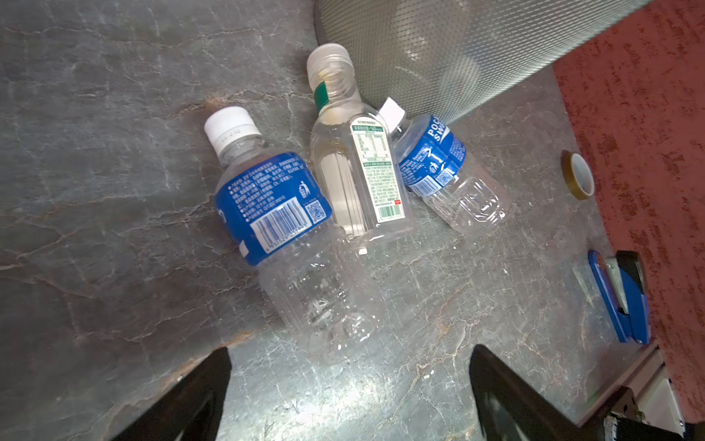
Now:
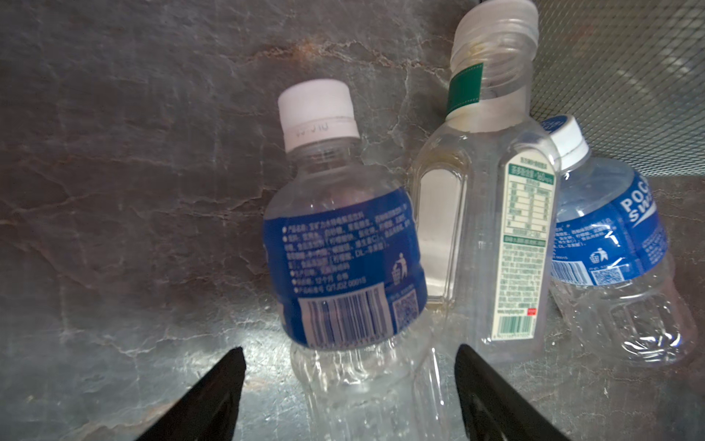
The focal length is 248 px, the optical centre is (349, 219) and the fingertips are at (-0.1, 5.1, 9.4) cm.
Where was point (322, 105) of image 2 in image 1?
[231, 120]
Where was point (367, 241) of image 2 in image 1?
[278, 176]
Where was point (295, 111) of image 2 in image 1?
[216, 128]
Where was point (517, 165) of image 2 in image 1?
[356, 125]
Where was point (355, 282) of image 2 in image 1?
[279, 200]
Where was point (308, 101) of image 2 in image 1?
[222, 120]
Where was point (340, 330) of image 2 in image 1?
[279, 230]
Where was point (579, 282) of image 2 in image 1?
[435, 189]
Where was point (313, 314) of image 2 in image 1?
[261, 227]
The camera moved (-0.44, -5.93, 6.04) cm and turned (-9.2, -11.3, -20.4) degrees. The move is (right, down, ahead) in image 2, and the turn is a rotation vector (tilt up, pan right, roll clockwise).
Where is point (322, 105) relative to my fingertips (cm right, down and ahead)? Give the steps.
In image 1: (231, 120)
Lens distortion: small, but non-square pixels can throw off triangulation
Estimated depth ≈ 9.0 cm
Right of the camera ≈ -1.0 cm
Down from the camera ≈ -3.9 cm
Offset = (right, down, depth) - fingertips = (-1.0, -3.9, 9.0) - (-0.1, 5.1, 9.4) = (-0.9, -9.0, -0.4) cm
Between the fingers? no
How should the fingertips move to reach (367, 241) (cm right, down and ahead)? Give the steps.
In image 1: (278, 176)
Lens distortion: small
Without the rotation = (278, 176) rotated by (9.2, 11.3, 20.4) degrees = (352, 122)
Parallax in y = 122 - 241 = -119 px
Pixels from centre = 122 - 219 = -97 px
Depth = (focal length * move down - pixels from centre * move ahead) / parallax = (248 * (-5.93) - (-97) * 6.04) / (-119) = (-1470.64 - (-585.88)) / (-119) = -884.76 / (-119) = 7.4 cm
Right of the camera = (x - centre x) * depth / focal length = (367 - 349) * 7.4 / 248 = 0.5 cm
Down from the camera = (y - centre y) * depth / focal length = (241 - 219) * 7.4 / 248 = 0.7 cm
Offset = (right, down, depth) - fingertips = (0.5, 0.7, 7.4) - (-0.1, 5.1, 9.4) = (0.6, -4.4, -2.0) cm
Between the fingers? no
